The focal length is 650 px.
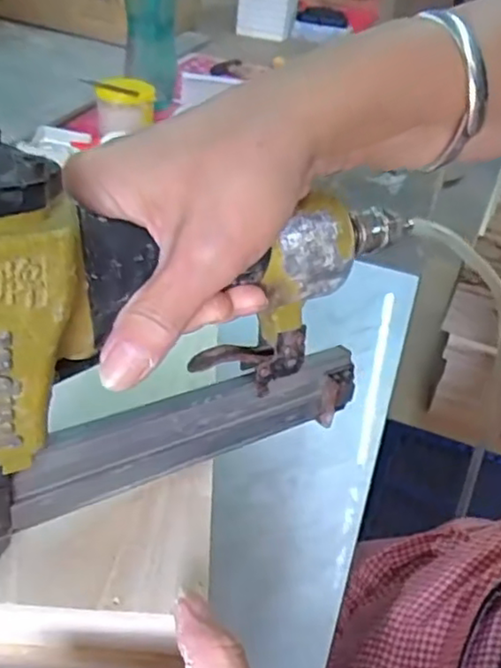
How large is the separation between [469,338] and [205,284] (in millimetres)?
673

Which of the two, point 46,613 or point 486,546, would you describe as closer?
point 46,613

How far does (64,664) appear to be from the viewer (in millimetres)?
287

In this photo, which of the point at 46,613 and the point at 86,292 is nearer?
the point at 86,292

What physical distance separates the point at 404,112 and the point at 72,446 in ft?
0.618

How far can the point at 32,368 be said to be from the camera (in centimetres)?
20.8

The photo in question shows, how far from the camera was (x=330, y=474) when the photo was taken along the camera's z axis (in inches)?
16.62

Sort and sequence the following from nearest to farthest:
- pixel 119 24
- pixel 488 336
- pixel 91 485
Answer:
pixel 91 485 → pixel 488 336 → pixel 119 24

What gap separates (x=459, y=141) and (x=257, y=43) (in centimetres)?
132.7

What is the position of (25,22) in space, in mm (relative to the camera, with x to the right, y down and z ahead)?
(-435, -598, 1258)

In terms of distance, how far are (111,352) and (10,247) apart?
2.44 inches

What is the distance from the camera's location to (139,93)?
882mm

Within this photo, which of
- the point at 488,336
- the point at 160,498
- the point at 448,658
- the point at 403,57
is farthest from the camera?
the point at 488,336

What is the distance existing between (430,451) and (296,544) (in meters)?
0.575

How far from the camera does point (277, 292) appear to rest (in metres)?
0.290

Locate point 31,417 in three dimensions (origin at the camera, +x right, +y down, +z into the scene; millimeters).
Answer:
(-75, 29, 219)

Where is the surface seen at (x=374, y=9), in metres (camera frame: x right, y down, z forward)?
(0.281, -0.740, 1.527)

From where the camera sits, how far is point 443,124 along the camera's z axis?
269 mm

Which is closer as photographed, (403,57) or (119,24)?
(403,57)

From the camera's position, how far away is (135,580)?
275mm

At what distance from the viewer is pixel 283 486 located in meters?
0.410

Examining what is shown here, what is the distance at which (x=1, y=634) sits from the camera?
10.70 inches

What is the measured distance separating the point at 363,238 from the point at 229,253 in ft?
0.385
